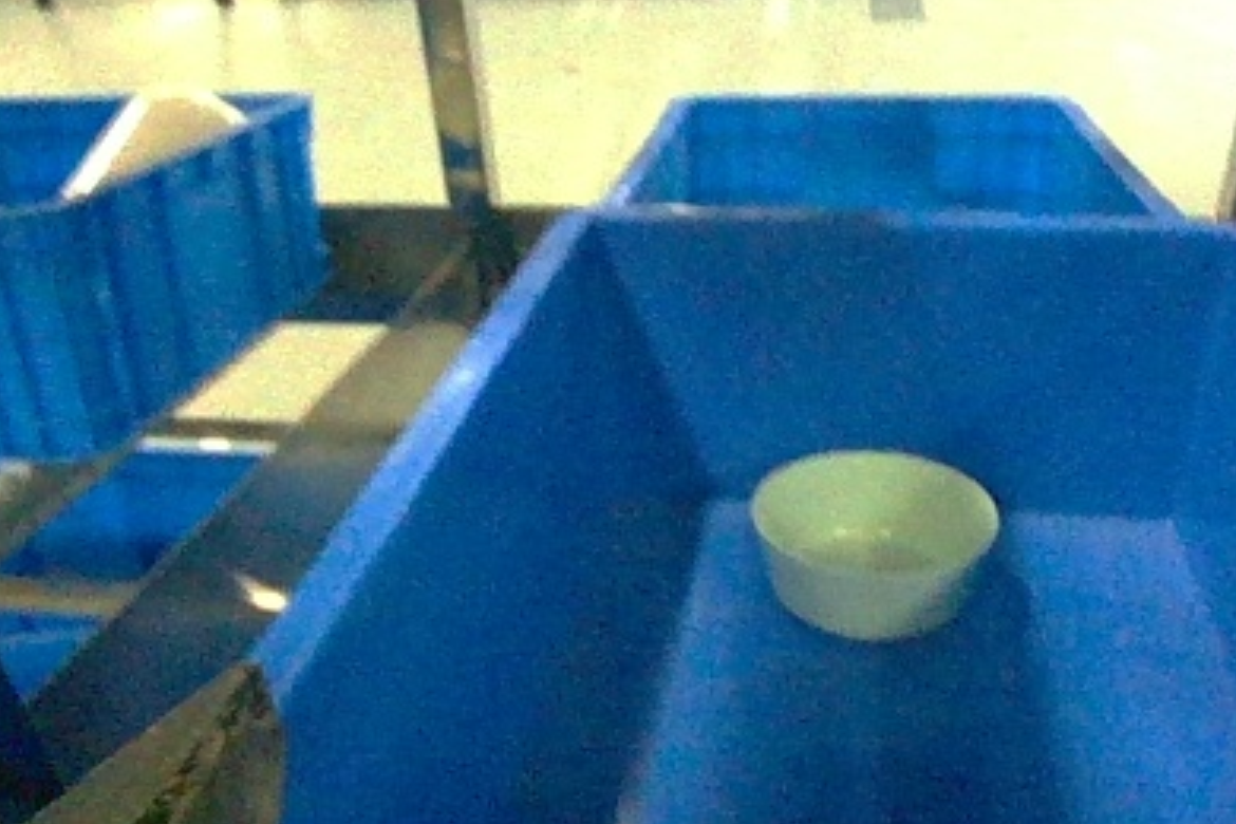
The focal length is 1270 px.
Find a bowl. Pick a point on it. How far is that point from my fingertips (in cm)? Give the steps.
Where the fingertips would meet: pixel (804, 717), depth ≈ 10.1 cm
Bowl: pixel (876, 540), depth ≈ 67.0 cm
Ahead = object depth - fingertip depth = 67.0 - 10.1 = 56.9 cm
Right of the fingertips ≈ 8.8 cm
Down from the fingertips ≈ 3.5 cm
Straight-line distance = sqrt(ahead^2 + right^2 + down^2) = sqrt(56.9^2 + 8.8^2 + 3.5^2) = 57.7 cm
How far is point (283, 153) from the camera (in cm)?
105.6
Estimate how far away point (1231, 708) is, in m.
0.56
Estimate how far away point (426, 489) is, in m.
0.41
